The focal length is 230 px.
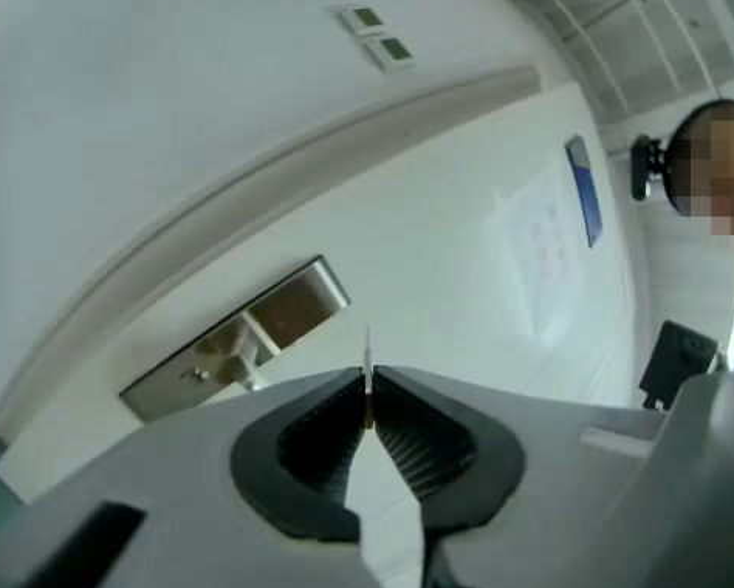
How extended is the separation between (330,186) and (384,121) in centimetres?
22.1

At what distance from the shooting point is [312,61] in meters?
0.293

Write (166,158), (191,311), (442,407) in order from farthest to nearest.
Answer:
1. (166,158)
2. (191,311)
3. (442,407)

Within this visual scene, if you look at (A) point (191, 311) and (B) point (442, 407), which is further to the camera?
(A) point (191, 311)

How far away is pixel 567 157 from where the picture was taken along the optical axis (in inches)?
14.91

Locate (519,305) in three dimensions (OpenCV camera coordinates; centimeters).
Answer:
(28.7, 2.9, 40.3)

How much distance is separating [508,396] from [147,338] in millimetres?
330

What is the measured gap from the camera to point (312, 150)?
0.320 metres

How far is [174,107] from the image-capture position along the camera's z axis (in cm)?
24.3

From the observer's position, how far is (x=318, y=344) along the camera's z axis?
28.5cm

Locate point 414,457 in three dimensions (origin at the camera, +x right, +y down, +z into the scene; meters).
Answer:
(0.020, 0.070, 0.091)

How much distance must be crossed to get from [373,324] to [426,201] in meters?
0.175

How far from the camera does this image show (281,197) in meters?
0.316

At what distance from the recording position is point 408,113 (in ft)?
1.159

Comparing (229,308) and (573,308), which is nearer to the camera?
(229,308)

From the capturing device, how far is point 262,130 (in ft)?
0.968

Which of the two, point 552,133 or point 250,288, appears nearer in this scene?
point 250,288

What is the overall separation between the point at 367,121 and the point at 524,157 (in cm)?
29.1

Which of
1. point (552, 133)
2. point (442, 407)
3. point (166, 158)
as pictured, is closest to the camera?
point (442, 407)

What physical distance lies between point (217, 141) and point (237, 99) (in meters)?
0.085

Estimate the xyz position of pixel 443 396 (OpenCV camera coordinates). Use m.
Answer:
(0.028, 0.038, 0.082)

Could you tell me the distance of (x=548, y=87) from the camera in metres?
0.452

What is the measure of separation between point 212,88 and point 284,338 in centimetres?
42.7
